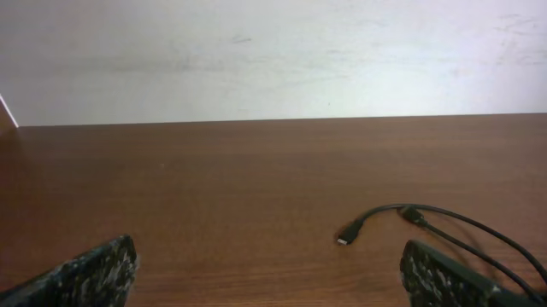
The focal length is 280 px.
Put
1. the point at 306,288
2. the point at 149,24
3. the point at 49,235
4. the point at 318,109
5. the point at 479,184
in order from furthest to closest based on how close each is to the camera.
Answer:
1. the point at 318,109
2. the point at 149,24
3. the point at 479,184
4. the point at 49,235
5. the point at 306,288

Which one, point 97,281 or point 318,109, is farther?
point 318,109

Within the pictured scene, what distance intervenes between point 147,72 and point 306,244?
475 mm

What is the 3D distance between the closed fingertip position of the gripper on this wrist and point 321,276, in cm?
21.1

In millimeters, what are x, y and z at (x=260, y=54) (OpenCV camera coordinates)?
(-28, -201, 557)

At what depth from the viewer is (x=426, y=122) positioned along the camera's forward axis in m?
0.604

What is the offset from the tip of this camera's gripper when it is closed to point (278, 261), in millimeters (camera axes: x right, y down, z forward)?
(5, 81, 201)

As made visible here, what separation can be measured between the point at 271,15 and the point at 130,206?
412 millimetres

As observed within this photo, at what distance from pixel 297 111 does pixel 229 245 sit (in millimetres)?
377

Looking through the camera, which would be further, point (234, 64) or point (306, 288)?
point (234, 64)

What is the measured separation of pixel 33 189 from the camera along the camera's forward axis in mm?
411

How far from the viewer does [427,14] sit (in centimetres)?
52.8

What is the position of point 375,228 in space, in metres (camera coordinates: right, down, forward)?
(0.123, 0.090, 0.335)

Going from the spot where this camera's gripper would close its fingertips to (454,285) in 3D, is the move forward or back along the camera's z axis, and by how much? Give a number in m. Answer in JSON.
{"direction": "back", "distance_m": 0.024}

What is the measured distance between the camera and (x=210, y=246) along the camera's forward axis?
1.034ft

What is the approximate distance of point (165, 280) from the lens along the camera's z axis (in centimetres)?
27.7

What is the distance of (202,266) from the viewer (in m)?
0.291

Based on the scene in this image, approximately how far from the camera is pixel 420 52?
0.564 metres

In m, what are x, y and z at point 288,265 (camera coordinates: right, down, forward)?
(0.015, 0.117, 0.291)

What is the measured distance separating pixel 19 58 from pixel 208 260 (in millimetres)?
586

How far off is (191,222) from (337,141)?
308 millimetres

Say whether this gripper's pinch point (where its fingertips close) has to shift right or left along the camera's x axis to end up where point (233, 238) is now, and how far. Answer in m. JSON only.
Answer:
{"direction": "left", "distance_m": 0.046}

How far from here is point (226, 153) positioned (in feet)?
1.633

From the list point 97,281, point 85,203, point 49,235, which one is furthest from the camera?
point 85,203

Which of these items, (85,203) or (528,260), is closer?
(528,260)

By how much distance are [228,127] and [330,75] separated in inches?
9.49

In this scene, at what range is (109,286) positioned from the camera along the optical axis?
0.080 m
